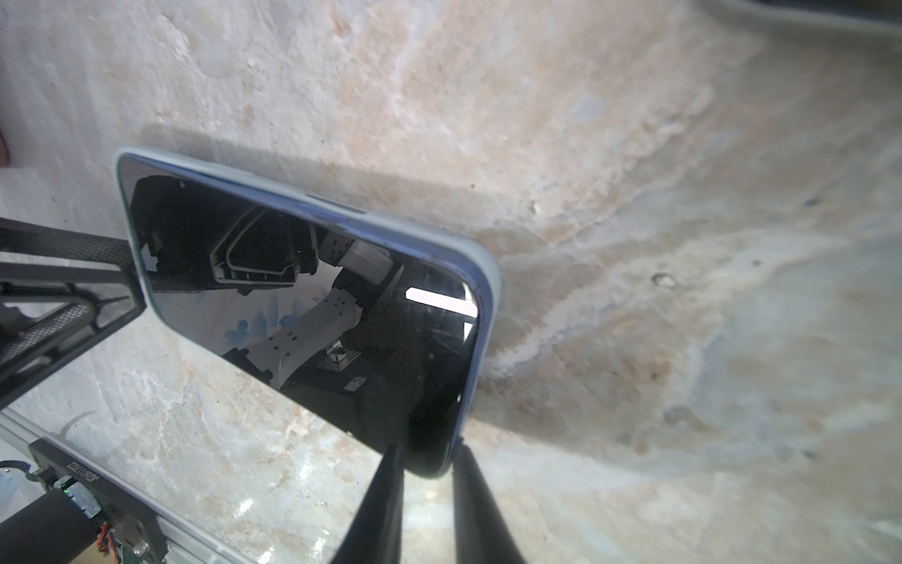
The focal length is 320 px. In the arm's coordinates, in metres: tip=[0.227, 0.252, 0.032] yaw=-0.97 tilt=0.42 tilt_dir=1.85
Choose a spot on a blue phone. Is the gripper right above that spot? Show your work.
Blue phone: at (343, 300)
Where the gripper would land: (432, 443)
Offset right in the picture ≈ -0.031 m
Offset up in the picture ≈ 0.042 m
Picture right, in the arm's axes = (cos(yaw), sin(yaw)) = (cos(-0.97), sin(-0.97)) = (0.565, -0.825)
Picture up, in the arm's axes = (-sin(yaw), cos(yaw)) = (0.825, 0.565)
Move = offset right · picture right + offset up · picture up = -0.031 · (0.565, -0.825) + 0.042 · (0.825, 0.565) = (0.017, 0.049) m
Target = tip + move = (0.227, 0.252) + (0.017, 0.049) = (0.244, 0.301) m
Length of the move = √(0.017² + 0.049²) = 0.052 m
Lined up (within 0.02 m)? 0.052 ≥ 0.02, so no
